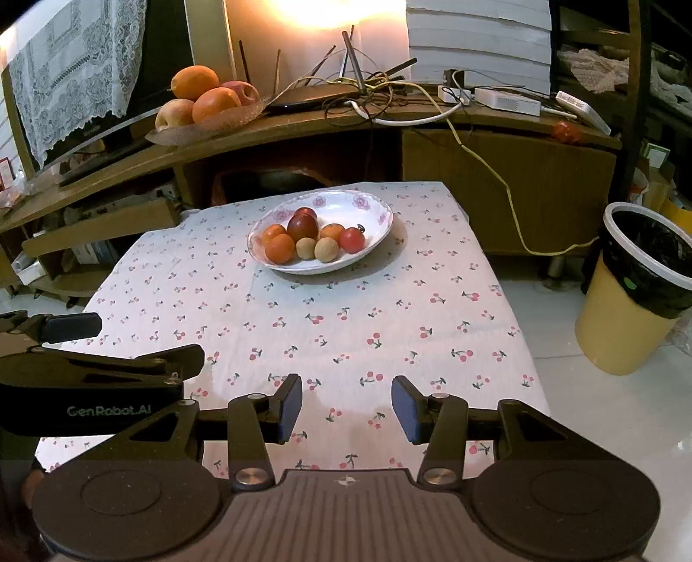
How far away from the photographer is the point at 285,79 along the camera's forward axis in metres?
0.703

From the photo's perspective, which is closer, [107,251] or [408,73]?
[408,73]

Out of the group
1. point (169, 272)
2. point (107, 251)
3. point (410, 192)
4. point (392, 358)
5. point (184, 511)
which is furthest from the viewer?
point (107, 251)

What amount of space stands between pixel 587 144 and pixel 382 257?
0.468 m

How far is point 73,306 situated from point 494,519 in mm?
1261

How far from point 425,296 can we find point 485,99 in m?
0.496

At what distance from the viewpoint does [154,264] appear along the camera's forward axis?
0.435 m

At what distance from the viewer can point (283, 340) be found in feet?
0.987

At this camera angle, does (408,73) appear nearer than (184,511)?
No

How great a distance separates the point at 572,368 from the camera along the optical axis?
20.57 inches

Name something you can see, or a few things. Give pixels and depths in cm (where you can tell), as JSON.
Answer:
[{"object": "black liner", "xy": [636, 285]}, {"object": "red tomato", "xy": [351, 240], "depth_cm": 35.9}, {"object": "white flowered plate", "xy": [372, 216], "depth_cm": 40.9}, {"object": "cherry-print table", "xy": [389, 320], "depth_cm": 30.0}]

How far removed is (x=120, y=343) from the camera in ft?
1.048

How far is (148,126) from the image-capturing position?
704 mm

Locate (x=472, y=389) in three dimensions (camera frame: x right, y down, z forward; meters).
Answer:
(0.098, 0.067, 0.233)

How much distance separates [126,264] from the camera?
45.0 cm

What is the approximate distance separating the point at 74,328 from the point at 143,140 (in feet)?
2.374

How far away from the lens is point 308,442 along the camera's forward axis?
22.3cm

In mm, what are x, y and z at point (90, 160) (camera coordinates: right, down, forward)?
(-852, -476, 720)
